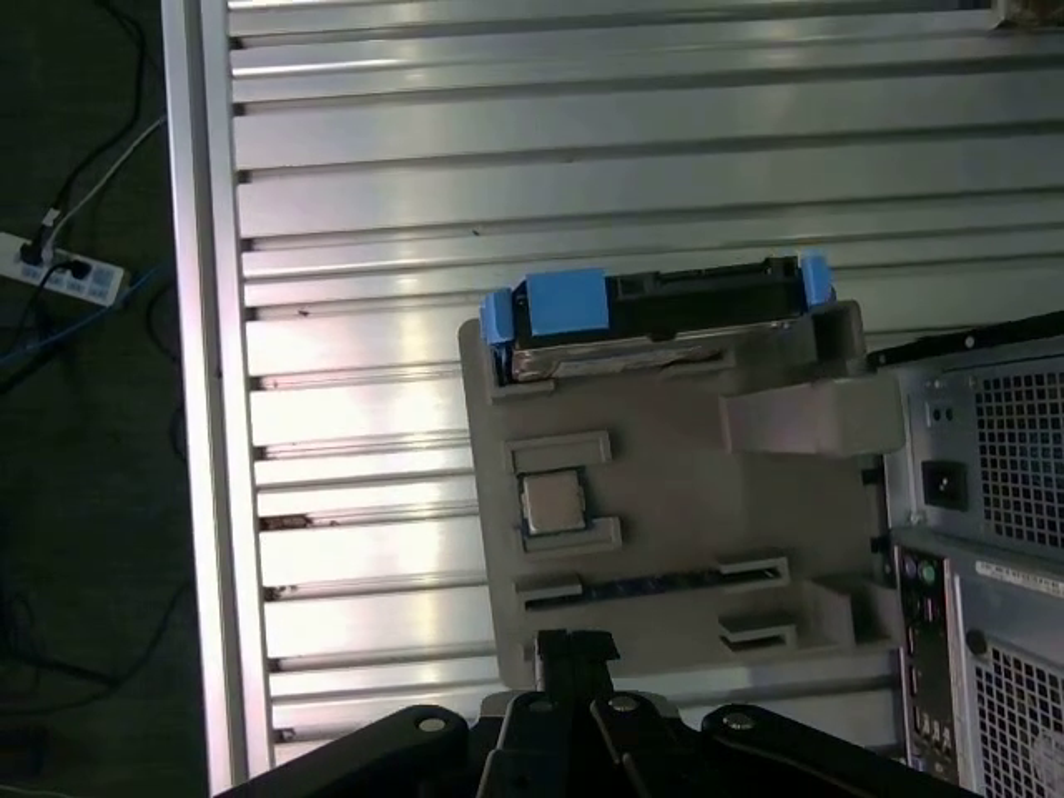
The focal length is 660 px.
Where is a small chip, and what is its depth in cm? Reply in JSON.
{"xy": [557, 506], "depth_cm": 35.8}
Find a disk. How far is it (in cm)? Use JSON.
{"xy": [667, 308], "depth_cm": 22.3}
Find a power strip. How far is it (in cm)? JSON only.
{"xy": [59, 268], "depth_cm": 117.0}
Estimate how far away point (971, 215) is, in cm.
38.6
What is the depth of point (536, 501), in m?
0.36
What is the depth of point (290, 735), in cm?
37.1
